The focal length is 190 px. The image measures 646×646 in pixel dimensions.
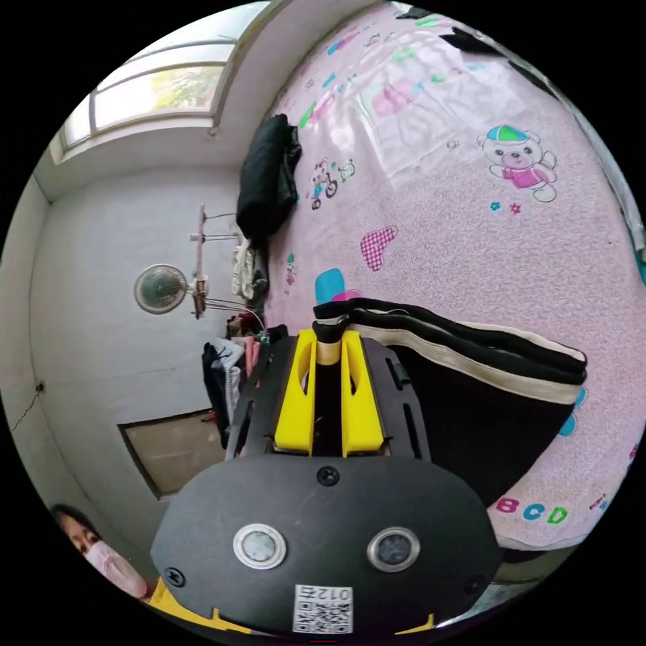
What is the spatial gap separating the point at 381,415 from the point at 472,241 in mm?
235

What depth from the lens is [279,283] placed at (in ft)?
2.275

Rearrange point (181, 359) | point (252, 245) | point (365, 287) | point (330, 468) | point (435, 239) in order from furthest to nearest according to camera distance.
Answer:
point (181, 359) → point (252, 245) → point (365, 287) → point (435, 239) → point (330, 468)

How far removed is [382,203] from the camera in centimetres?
27.1

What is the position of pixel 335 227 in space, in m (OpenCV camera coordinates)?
(0.026, -0.226, 0.384)

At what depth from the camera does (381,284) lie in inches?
11.96

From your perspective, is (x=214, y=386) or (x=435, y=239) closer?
(x=435, y=239)

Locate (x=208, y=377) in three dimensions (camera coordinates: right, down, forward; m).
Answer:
(-0.340, 0.144, 0.487)

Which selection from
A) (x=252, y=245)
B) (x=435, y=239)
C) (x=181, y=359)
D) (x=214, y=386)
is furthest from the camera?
(x=181, y=359)

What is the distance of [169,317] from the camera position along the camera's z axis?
1123mm

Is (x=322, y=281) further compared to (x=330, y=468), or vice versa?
(x=322, y=281)

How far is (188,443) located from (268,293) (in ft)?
4.901

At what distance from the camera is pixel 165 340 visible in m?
1.104

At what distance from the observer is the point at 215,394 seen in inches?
19.81

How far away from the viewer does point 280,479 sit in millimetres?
42

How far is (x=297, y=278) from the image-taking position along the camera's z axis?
1.838 feet

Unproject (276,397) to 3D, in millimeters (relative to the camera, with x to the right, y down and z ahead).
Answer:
(-19, 28, 74)

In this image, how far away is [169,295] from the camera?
604 millimetres

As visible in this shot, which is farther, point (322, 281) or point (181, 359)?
point (181, 359)

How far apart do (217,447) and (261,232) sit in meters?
1.707

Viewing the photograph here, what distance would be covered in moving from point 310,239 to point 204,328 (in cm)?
119.9

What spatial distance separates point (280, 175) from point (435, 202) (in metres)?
0.535

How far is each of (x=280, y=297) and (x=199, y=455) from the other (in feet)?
5.353
